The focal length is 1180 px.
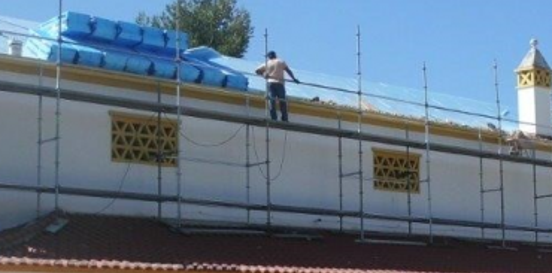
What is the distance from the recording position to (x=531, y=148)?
88.8 feet

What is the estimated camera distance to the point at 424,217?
2437cm

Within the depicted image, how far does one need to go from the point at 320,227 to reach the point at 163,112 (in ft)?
13.6

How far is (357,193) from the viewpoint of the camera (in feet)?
77.2

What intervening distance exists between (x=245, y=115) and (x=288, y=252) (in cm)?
318

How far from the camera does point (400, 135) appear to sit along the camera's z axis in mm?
24347

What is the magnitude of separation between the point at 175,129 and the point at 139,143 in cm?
79

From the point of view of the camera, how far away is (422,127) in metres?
24.7

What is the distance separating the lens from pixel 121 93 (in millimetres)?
20162

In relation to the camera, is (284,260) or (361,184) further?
(361,184)

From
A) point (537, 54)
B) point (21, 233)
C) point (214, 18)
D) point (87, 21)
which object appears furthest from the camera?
point (214, 18)

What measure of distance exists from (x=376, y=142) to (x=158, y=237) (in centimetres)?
648

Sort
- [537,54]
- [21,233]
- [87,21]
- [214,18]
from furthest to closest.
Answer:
[214,18]
[537,54]
[87,21]
[21,233]

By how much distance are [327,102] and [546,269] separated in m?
5.51

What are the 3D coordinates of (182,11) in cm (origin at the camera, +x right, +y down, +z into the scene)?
(-384, -517, 4889)

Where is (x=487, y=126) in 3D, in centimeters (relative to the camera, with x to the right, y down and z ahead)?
(491, -24, 2746)

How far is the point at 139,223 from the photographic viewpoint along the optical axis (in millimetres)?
19320

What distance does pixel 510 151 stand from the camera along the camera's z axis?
26728 mm

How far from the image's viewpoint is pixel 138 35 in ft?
69.8

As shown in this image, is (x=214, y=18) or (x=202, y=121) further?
(x=214, y=18)

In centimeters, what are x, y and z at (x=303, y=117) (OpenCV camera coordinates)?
(53, -37, 2276)

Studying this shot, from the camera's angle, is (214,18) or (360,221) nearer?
(360,221)

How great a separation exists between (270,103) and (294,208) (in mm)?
1985
